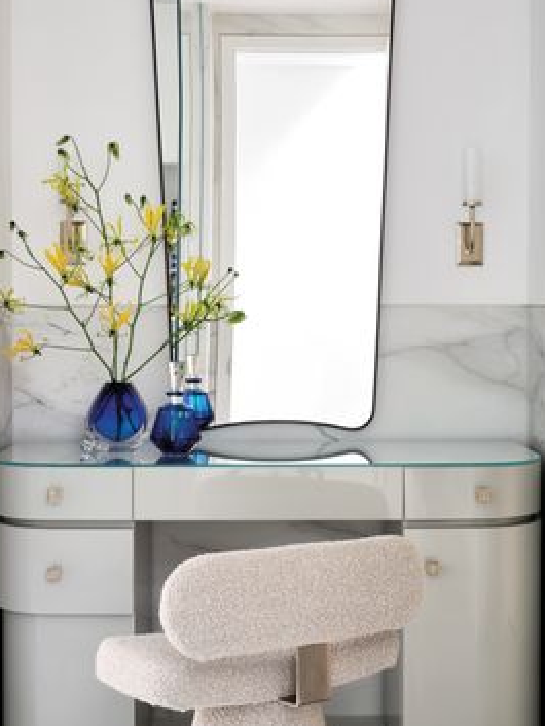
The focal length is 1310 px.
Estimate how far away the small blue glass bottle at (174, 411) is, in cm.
322.5
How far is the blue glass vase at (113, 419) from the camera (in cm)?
329.7
